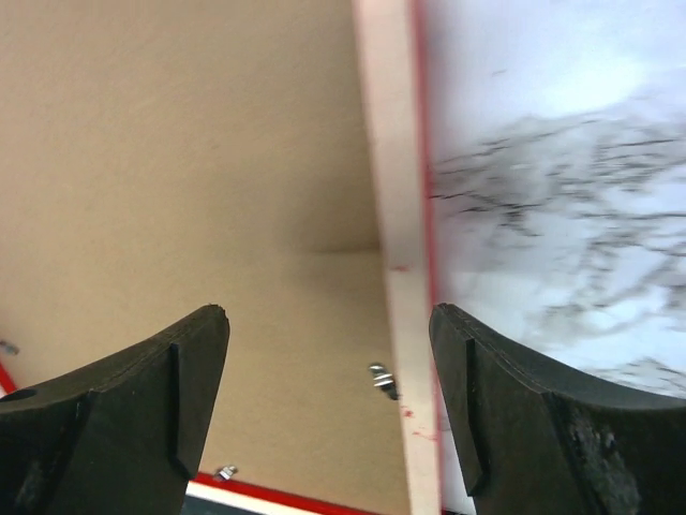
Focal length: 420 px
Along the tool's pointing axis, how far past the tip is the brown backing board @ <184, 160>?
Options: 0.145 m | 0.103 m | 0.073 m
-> 0.073 m
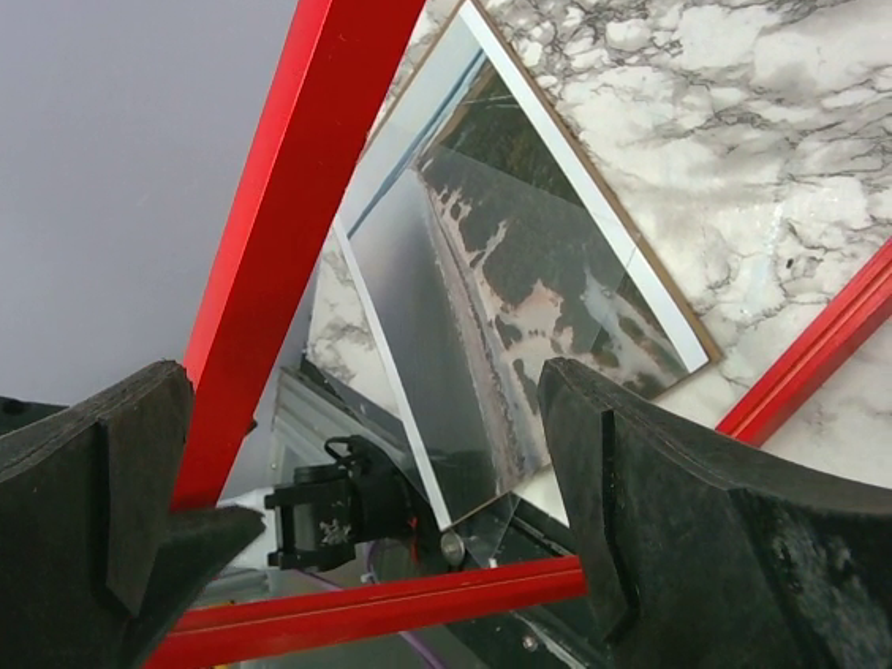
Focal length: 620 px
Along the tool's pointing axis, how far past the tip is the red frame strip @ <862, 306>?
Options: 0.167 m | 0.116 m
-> 0.116 m
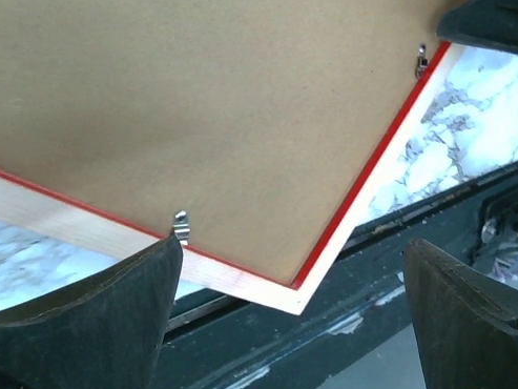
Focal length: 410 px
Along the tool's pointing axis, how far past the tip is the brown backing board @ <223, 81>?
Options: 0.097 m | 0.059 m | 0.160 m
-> 0.097 m
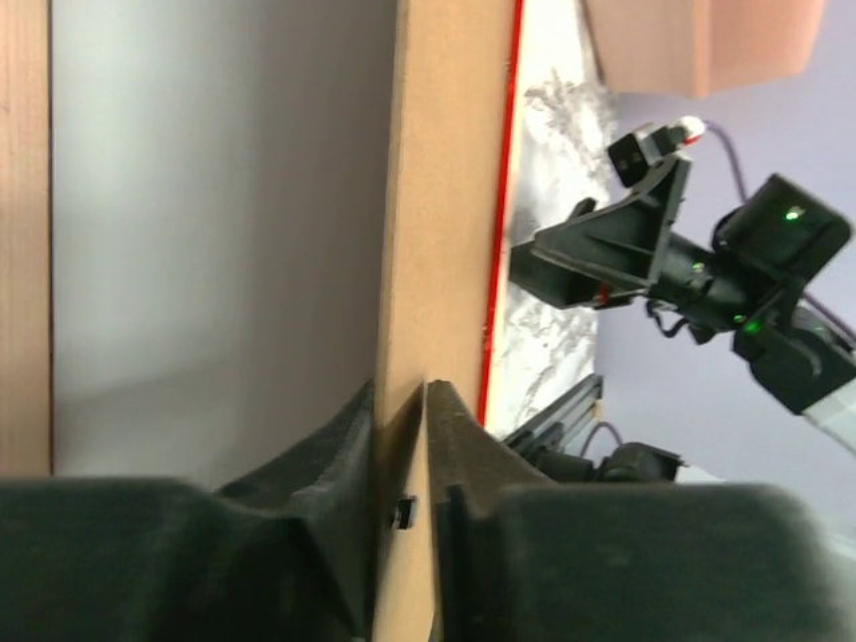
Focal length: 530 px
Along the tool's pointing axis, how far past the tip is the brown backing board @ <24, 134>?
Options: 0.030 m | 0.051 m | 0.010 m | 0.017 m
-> 0.051 m
